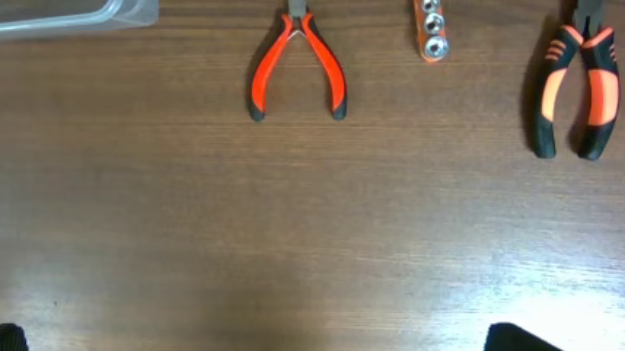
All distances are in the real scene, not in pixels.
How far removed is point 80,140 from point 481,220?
0.335 m

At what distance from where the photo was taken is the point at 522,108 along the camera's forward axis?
37.1cm

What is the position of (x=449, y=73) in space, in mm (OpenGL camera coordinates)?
(100, 76, -369)

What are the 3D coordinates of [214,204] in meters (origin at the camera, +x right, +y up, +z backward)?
(-0.083, -0.024, -0.390)

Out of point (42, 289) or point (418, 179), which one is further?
point (42, 289)

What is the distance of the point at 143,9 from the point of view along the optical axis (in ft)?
1.121

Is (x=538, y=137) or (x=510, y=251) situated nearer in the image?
(x=538, y=137)

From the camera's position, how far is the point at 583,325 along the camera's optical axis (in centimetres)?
39.6

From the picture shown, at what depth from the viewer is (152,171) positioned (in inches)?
15.25

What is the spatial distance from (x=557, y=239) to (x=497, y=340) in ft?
1.072

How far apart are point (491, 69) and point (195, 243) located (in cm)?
27.0

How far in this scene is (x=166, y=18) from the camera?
368 millimetres

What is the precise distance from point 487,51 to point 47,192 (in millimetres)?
379

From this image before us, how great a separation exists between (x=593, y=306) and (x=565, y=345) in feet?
0.124

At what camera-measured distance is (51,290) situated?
408mm

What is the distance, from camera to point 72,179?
391 millimetres

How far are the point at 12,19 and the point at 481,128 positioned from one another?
393 mm

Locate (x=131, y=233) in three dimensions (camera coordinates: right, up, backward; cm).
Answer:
(-15.8, -5.1, -39.7)

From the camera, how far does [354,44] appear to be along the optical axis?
1.204 feet

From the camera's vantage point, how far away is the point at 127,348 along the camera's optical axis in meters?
0.414
